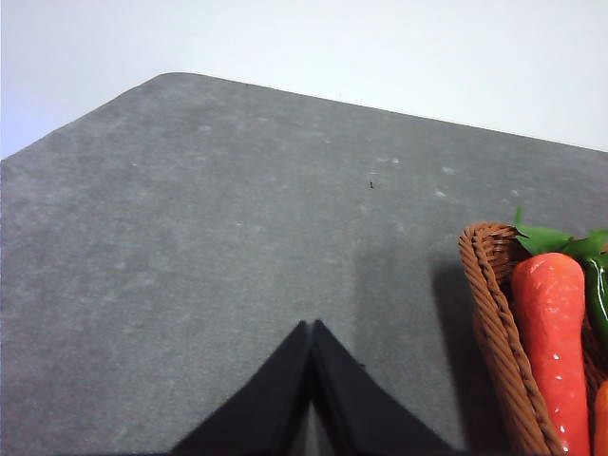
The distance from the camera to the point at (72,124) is 49.3 centimeters.
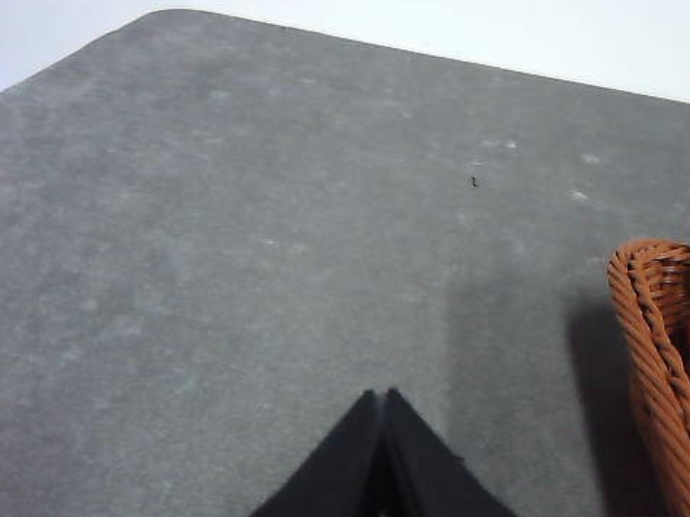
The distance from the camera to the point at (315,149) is 49.2 centimeters.
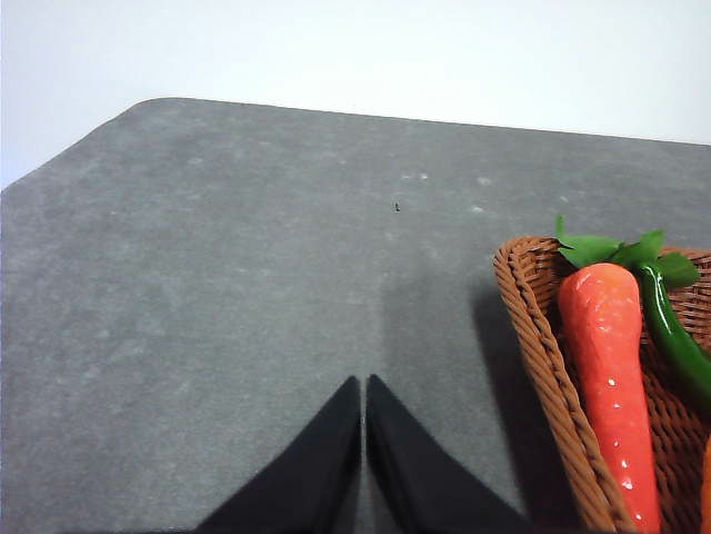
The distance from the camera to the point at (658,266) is 29.5 centimeters.
